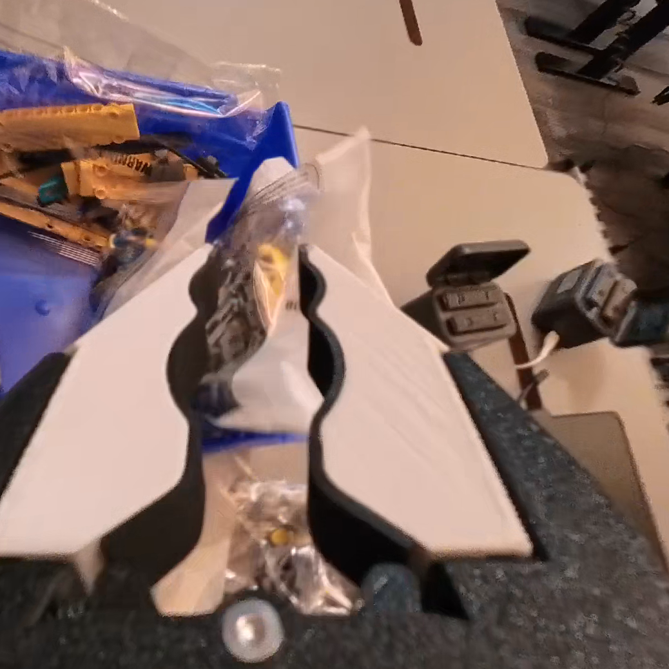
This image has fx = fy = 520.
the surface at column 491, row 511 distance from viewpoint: 2.9 inches.
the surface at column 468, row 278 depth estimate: 17.0 inches.
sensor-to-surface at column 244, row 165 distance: 12.9 inches.
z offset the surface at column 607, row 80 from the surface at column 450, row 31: 61.8 inches.
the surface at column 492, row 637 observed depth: 2.3 inches.
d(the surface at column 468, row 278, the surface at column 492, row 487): 14.6 inches.
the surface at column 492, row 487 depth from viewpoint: 3.0 inches.
